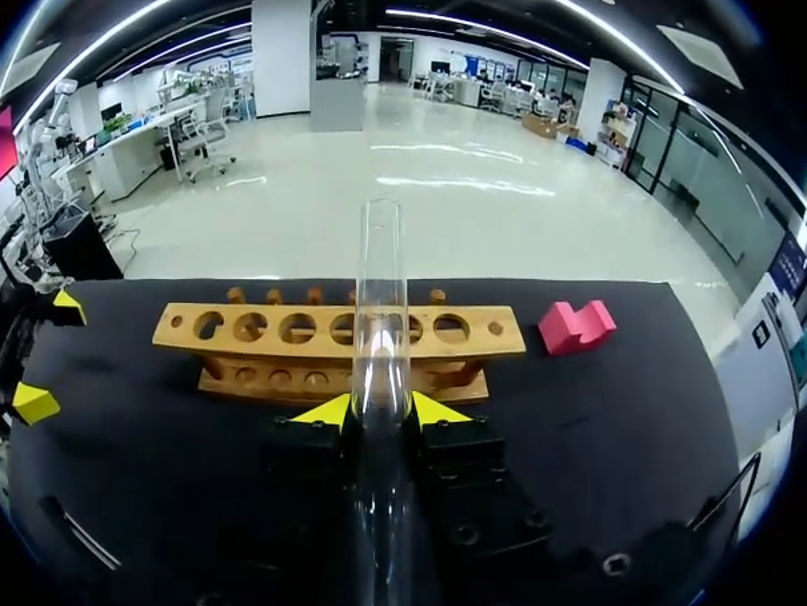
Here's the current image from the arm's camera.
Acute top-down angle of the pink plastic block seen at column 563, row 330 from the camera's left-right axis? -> 6°
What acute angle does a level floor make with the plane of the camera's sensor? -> 42°
